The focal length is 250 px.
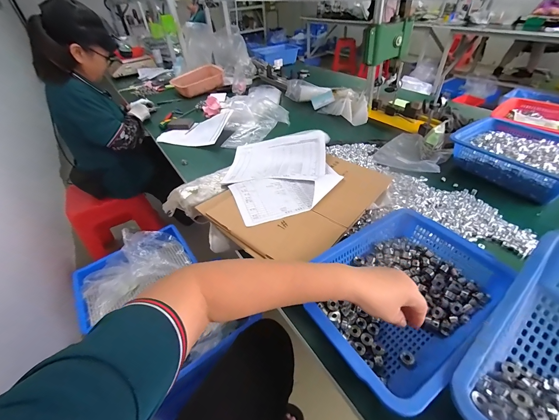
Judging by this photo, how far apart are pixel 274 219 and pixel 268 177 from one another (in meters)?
0.166

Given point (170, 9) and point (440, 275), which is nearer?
point (440, 275)

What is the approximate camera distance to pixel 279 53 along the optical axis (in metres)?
1.663

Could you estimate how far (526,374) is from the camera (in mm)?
361

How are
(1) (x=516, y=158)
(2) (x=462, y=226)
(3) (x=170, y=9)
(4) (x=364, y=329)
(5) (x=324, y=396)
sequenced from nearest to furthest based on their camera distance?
1. (4) (x=364, y=329)
2. (2) (x=462, y=226)
3. (1) (x=516, y=158)
4. (5) (x=324, y=396)
5. (3) (x=170, y=9)

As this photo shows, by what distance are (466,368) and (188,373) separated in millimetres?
692

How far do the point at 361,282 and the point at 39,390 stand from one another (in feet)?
1.031

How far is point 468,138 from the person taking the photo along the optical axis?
30.90 inches

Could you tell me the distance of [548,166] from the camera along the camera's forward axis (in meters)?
0.639

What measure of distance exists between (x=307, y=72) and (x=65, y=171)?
1.320 meters

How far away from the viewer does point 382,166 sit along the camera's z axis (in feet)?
2.578

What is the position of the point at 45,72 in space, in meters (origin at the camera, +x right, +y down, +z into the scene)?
(-0.765, -0.449, 0.831)

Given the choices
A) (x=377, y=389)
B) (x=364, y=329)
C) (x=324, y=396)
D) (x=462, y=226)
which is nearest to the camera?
(x=377, y=389)

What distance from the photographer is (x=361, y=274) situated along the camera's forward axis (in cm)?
33.6

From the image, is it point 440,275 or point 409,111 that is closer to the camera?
point 440,275

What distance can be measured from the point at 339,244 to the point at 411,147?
585mm

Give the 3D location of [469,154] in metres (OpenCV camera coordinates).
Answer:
(0.542, -0.158, 0.728)

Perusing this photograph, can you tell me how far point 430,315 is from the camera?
1.415 ft

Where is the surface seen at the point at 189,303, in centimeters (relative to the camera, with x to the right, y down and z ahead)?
(-10.1, 10.6, 28.8)

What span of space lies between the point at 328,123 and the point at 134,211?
3.967ft

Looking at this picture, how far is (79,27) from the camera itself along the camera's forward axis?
0.851 metres

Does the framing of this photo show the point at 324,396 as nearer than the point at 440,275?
No

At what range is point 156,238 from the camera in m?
1.047
